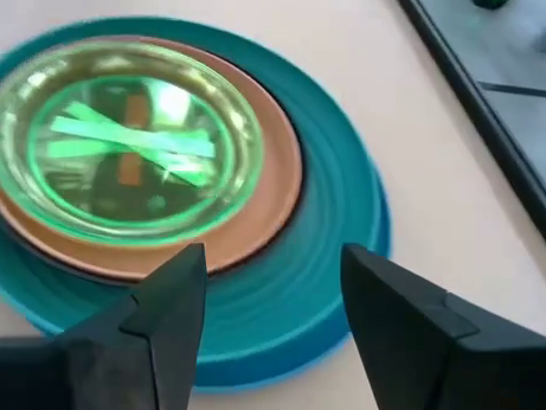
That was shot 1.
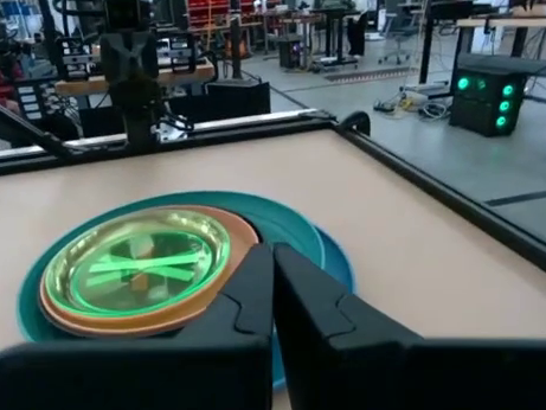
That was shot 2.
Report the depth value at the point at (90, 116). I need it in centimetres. 171.0 cm
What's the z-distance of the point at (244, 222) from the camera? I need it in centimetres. 37.1 cm
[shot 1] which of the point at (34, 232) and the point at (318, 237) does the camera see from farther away the point at (318, 237)
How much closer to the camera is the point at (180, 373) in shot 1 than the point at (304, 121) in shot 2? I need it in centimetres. 69.2 cm
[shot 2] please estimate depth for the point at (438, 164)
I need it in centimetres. 270.6 cm
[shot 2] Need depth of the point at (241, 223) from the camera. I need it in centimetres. 36.9 cm
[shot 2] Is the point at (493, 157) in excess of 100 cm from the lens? yes
